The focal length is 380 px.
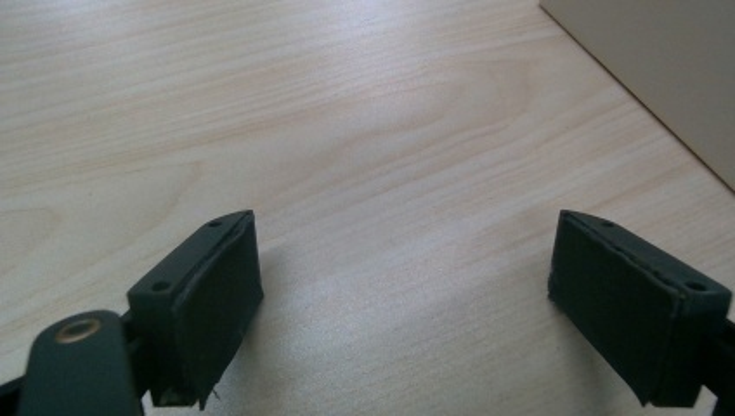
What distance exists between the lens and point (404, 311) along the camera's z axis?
3.86 inches

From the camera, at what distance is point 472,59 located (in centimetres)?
14.5

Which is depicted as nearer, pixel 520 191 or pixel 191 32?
pixel 520 191

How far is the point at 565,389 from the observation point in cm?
8.9

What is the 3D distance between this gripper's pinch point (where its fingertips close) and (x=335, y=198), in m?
0.022

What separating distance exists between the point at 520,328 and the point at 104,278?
0.368 feet

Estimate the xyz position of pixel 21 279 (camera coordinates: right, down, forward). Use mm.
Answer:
(-95, 20, 102)

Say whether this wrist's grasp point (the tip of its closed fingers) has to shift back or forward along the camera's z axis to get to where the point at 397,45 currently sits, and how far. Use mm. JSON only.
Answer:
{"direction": "forward", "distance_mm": 36}

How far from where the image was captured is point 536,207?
0.371 feet

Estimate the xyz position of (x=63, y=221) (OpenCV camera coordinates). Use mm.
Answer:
(-91, 4, 111)

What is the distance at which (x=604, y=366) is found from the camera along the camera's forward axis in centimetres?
9.1

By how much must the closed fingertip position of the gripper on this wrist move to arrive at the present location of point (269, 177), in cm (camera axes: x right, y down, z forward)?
(-4.0, -1.7, 0.5)

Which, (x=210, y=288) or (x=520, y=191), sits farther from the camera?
(x=520, y=191)

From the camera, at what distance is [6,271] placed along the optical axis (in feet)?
0.340

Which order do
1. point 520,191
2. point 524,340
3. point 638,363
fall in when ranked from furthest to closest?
point 520,191, point 524,340, point 638,363

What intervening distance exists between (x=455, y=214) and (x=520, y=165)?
2.9cm

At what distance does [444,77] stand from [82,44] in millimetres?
145

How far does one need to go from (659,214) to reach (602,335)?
62 millimetres

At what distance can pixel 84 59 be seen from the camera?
0.145 m

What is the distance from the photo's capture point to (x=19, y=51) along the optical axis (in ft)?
0.484

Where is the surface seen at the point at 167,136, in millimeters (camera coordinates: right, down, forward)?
(-68, -24, 127)

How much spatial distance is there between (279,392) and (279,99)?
9.5 centimetres

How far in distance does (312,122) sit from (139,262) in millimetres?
68

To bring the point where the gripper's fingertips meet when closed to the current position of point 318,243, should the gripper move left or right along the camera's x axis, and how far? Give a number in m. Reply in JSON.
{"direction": "left", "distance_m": 0.024}

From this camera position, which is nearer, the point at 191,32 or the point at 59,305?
the point at 59,305

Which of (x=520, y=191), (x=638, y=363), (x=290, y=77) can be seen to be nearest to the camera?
(x=638, y=363)

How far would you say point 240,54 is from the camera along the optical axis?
0.147 m
